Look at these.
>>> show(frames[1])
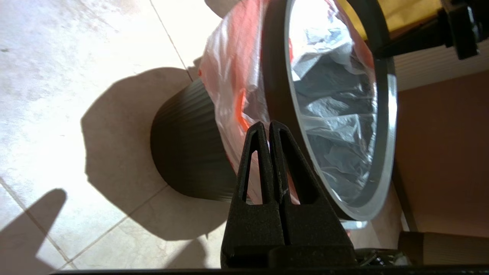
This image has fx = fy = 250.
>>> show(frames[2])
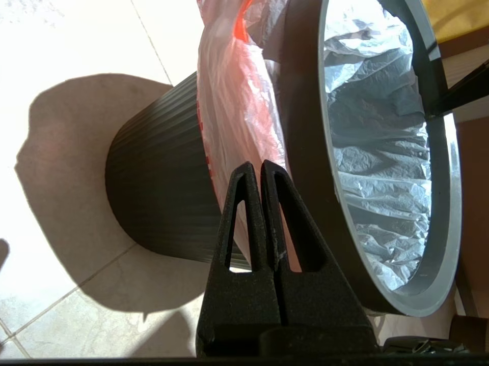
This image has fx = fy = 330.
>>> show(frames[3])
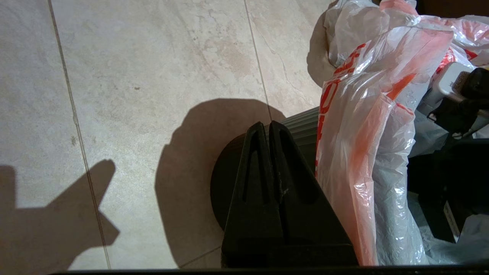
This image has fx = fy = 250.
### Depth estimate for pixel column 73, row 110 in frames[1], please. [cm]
32.8

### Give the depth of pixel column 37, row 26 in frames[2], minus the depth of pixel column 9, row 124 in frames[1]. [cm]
5.8

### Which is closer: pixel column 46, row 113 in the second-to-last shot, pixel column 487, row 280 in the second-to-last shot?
pixel column 46, row 113 in the second-to-last shot

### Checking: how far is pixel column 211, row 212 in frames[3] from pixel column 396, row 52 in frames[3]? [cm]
31.2

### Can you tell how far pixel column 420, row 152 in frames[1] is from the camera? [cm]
104.7

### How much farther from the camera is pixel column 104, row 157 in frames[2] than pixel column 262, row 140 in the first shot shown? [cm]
26.4

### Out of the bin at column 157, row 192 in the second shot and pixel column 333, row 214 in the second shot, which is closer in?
pixel column 333, row 214 in the second shot

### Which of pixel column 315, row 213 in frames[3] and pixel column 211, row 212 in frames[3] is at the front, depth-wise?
pixel column 315, row 213 in frames[3]

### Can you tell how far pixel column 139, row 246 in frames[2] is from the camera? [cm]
39.0

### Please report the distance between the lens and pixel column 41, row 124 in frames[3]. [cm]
27.2

